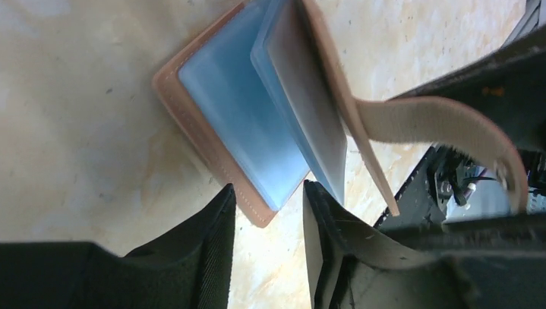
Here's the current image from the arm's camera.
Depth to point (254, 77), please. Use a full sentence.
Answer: Point (254, 77) sits 5.8 inches from the camera.
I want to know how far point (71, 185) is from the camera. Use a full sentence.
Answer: Seen from the camera, point (71, 185) lies at a depth of 4.6 inches.
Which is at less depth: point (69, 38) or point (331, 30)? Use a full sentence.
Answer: In this photo, of point (69, 38) and point (331, 30), the one closer to the camera is point (69, 38).
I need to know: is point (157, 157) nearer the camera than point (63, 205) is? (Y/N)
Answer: N
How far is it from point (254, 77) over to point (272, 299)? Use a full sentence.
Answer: From point (254, 77) to point (272, 299) it is 5.6 inches.
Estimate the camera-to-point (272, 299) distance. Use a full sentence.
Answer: Looking through the camera, point (272, 299) is about 8.4 inches away.
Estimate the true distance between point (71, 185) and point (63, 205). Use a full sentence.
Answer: The segment joining point (71, 185) and point (63, 205) has a length of 0.3 inches.
